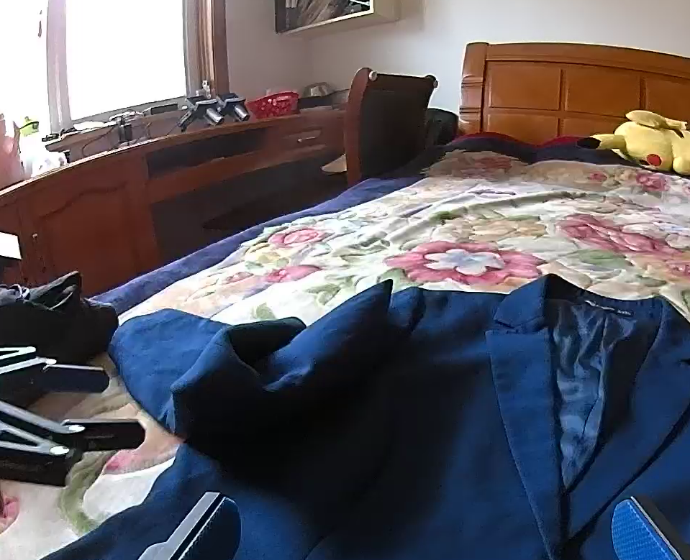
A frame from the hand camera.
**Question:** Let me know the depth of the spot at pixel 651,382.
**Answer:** About 27.7 centimetres from the camera.

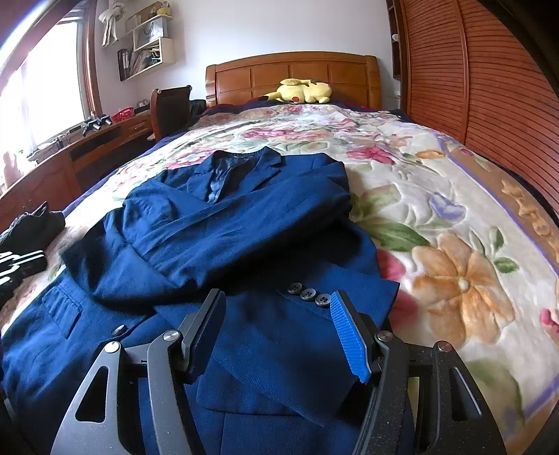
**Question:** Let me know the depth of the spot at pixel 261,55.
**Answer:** About 126.7 centimetres from the camera.

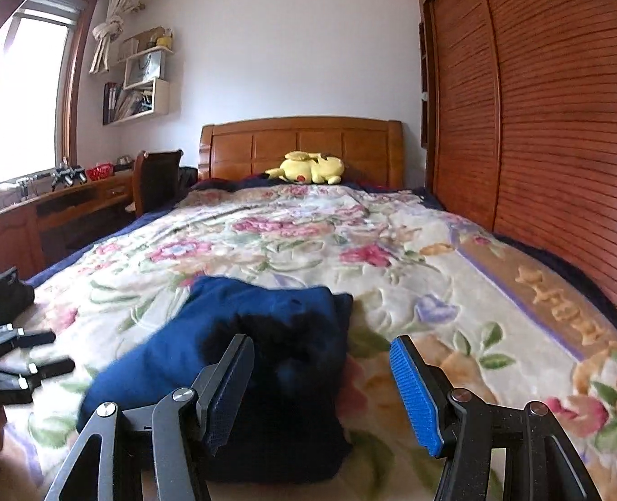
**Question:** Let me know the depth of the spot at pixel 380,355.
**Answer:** About 29.7 centimetres from the camera.

